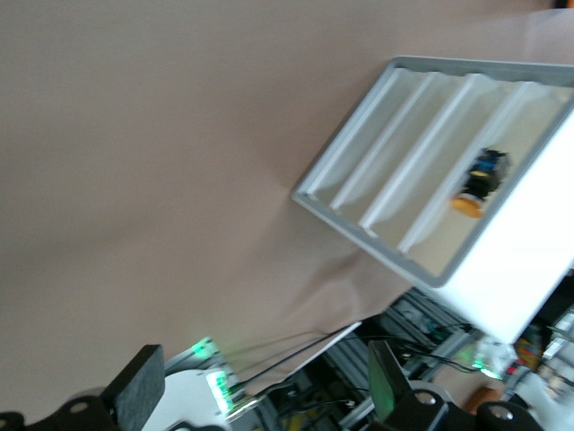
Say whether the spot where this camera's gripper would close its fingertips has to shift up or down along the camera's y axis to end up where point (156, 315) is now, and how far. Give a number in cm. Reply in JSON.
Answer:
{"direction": "down", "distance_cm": 8.7}

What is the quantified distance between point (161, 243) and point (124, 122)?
0.172 m

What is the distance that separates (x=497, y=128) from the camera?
16.13 inches

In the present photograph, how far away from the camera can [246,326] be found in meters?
0.654

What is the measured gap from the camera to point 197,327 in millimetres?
591

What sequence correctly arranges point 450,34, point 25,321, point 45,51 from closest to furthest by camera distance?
1. point 45,51
2. point 25,321
3. point 450,34

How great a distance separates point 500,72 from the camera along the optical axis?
421 millimetres

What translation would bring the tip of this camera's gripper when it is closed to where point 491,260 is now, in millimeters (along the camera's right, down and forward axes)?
(234, -17, 217)

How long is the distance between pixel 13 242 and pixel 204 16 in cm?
33.7

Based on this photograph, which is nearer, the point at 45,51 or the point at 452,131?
the point at 45,51

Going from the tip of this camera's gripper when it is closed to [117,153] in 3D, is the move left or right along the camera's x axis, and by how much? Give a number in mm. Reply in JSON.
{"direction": "left", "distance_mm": 194}

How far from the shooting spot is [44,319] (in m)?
0.447

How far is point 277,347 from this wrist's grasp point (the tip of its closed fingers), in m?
0.605

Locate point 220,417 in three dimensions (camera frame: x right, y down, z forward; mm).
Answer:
(-120, 339, 593)

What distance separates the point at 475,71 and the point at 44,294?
622mm

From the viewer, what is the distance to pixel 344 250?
70.9cm

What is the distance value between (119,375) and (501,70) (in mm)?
495

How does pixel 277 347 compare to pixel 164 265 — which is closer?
pixel 164 265

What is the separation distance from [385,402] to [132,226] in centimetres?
41.6

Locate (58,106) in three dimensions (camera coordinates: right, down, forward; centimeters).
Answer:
(-24.1, -11.8, 35.9)

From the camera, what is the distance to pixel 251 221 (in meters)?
0.554

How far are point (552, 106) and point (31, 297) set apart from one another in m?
0.667

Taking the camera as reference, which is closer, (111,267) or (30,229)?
(30,229)

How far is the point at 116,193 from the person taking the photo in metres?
0.427

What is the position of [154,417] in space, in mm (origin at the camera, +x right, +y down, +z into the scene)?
(-214, 312, 545)

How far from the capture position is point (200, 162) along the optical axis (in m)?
0.466

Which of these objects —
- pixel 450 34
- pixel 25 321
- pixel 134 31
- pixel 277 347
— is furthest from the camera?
pixel 277 347
